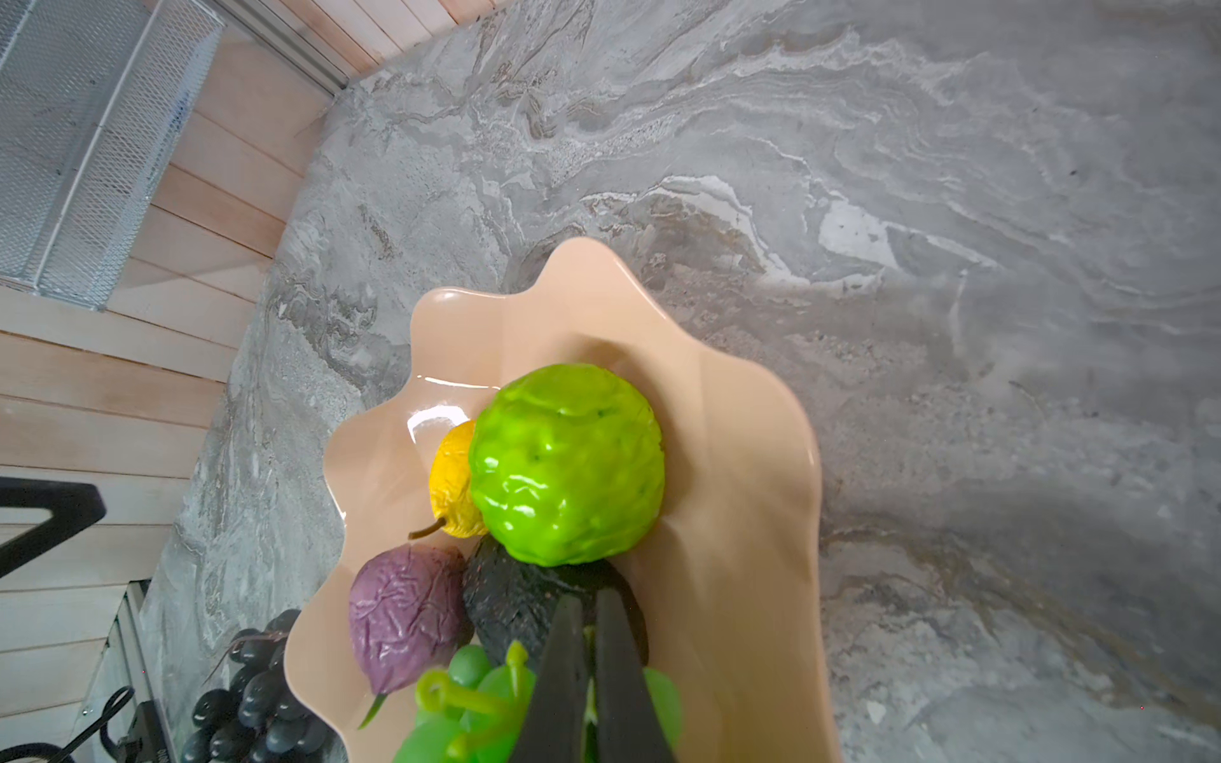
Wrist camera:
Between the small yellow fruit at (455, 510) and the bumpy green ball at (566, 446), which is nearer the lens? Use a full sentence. The bumpy green ball at (566, 446) and the small yellow fruit at (455, 510) differ in depth, and the closer of them is the bumpy green ball.
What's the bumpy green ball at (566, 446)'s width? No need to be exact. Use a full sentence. Side to side, the width of the bumpy green ball at (566, 446) is about 68 mm.
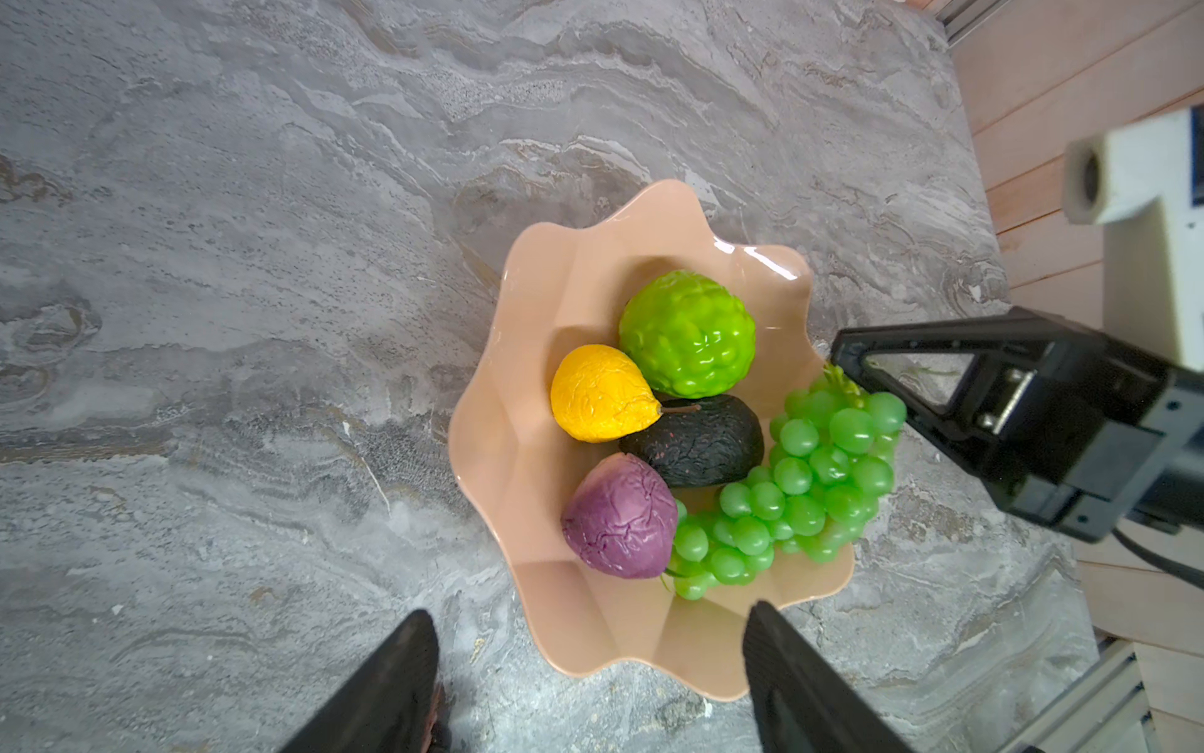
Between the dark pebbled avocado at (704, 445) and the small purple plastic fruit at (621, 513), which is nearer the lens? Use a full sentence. The small purple plastic fruit at (621, 513) and the dark pebbled avocado at (704, 445) differ in depth, and the closer of them is the small purple plastic fruit.
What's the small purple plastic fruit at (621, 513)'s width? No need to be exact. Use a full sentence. Side to side, the width of the small purple plastic fruit at (621, 513) is about 53 mm.
